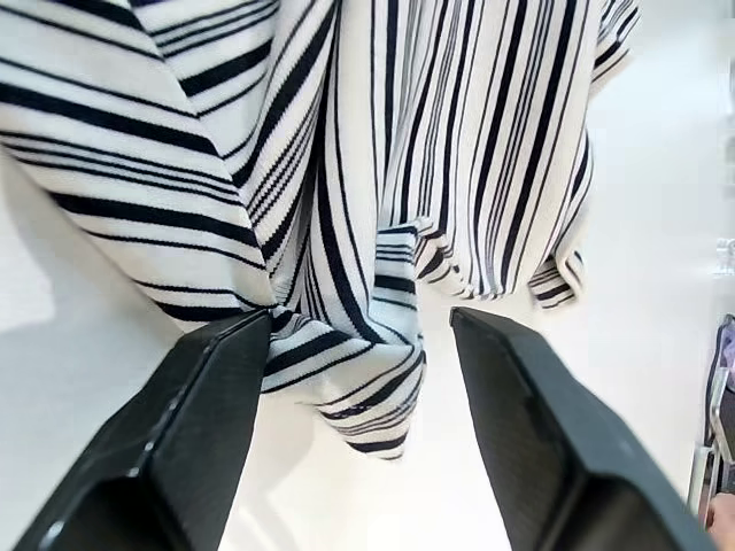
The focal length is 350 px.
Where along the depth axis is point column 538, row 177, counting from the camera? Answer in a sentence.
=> Point column 538, row 177 sits about 0.166 m away.
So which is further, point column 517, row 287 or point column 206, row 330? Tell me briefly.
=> point column 517, row 287
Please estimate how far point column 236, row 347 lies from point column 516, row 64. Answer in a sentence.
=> It comes to 0.162 m.
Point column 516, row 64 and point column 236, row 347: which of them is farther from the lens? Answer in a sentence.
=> Point column 516, row 64 lies farther out.
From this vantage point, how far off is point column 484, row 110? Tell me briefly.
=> 0.150 m, roughly.
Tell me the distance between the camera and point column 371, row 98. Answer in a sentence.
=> Point column 371, row 98 sits about 0.098 m away.
